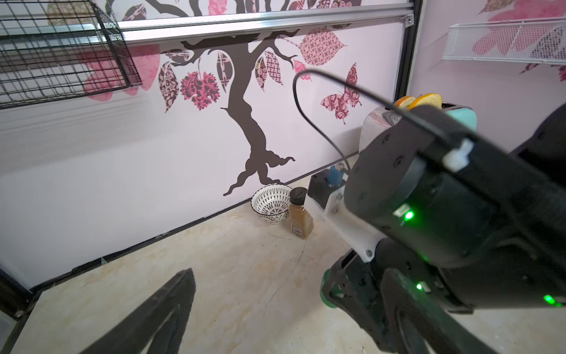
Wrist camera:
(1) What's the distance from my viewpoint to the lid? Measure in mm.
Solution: 425 millimeters, roughly.
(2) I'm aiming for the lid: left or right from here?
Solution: From what I can see, right.
